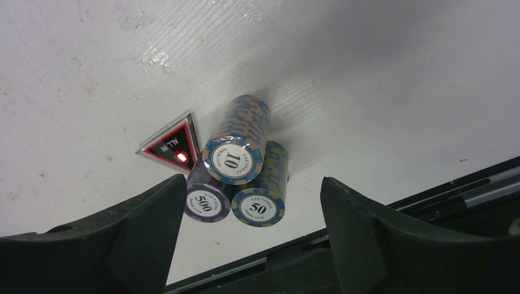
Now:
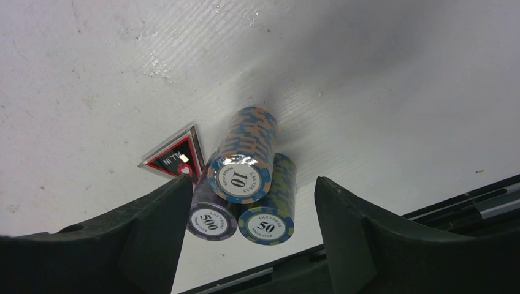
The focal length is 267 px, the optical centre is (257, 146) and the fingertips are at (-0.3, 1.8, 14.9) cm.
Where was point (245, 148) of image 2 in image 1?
[238, 130]
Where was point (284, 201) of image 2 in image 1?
[275, 184]
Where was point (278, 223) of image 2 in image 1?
[270, 204]
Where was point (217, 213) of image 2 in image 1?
[211, 194]
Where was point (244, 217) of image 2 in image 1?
[237, 198]
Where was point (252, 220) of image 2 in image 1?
[245, 202]
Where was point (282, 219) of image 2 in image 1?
[274, 200]
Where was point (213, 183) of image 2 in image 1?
[208, 164]
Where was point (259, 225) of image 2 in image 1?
[252, 207]
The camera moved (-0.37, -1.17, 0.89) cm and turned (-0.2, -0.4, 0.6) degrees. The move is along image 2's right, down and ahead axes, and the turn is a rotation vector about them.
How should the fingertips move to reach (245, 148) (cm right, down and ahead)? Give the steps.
In image 1: (238, 130)
Lens distortion: small
Without the rotation = (238, 130) rotated by (0.2, 0.4, -0.6) degrees = (240, 129)
Shift in y = 129 - 148 = -19 px
Pixels from centre = 129 - 146 = -17 px
Depth = (focal length × move down - pixels from centre × move ahead) / shift = (267 × (-1.17) - (-17) × 0.89) / (-19) = (-312.39 - (-15.13)) / (-19) = -297.26 / (-19) = 15.6 cm
Right of the camera = (x - centre x) × depth / focal length = (245 - 257) × 15.6 / 267 = -0.7 cm
Down from the camera = (y - centre y) × depth / focal length = (148 - 146) × 15.6 / 267 = 0.1 cm
From the fingertips = (right, down, depth) - fingertips = (-0.7, 0.1, 15.6) - (-0.3, 1.8, 14.9) = (-0.4, -1.7, 0.7) cm
Would closing now pinch that exact spot? no
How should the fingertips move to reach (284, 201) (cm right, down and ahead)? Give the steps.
In image 1: (275, 184)
Lens distortion: small
Without the rotation = (275, 184) rotated by (0.2, 0.4, -0.6) degrees = (277, 183)
Shift in y = 183 - 201 = -18 px
Pixels from centre = 183 - 146 = 37 px
Depth = (focal length × move down - pixels from centre × move ahead) / shift = (267 × (-1.17) - 37 × 0.89) / (-18) = (-312.39 - 32.93) / (-18) = -345.32 / (-18) = 19.2 cm
Right of the camera = (x - centre x) × depth / focal length = (284 - 257) × 19.2 / 267 = 1.9 cm
Down from the camera = (y - centre y) × depth / focal length = (201 - 146) × 19.2 / 267 = 4.0 cm
From the fingertips = (right, down, depth) - fingertips = (1.9, 4.0, 19.2) - (-0.3, 1.8, 14.9) = (2.2, 2.2, 4.3) cm
Would closing now pinch that exact spot? no
